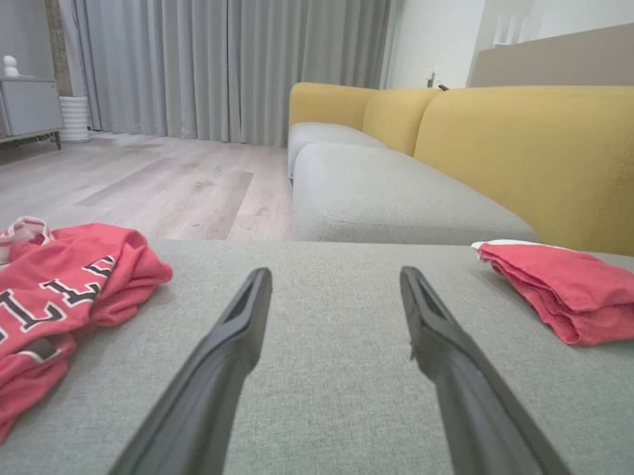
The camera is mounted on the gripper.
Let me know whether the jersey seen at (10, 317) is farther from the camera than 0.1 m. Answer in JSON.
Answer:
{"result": true}
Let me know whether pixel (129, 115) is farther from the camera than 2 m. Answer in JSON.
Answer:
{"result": true}
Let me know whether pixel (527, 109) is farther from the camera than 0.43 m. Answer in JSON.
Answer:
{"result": true}
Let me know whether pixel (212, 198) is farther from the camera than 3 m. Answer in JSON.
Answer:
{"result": false}
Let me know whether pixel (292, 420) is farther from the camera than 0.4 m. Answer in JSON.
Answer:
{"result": false}
